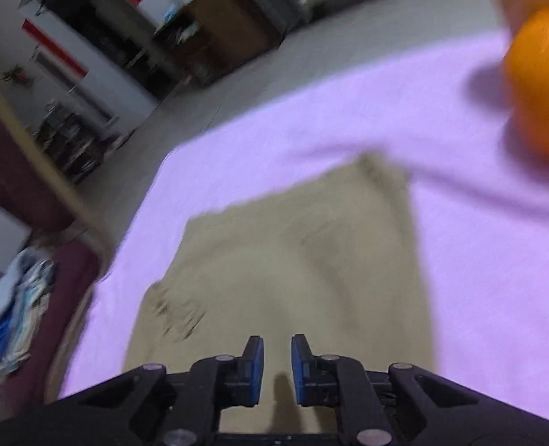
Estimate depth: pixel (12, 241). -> 2.60 m
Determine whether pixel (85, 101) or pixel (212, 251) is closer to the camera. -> pixel (212, 251)
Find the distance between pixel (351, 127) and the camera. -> 0.33 m
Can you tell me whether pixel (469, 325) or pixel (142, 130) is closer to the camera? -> pixel (469, 325)
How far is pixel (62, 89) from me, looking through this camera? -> 3.22 m
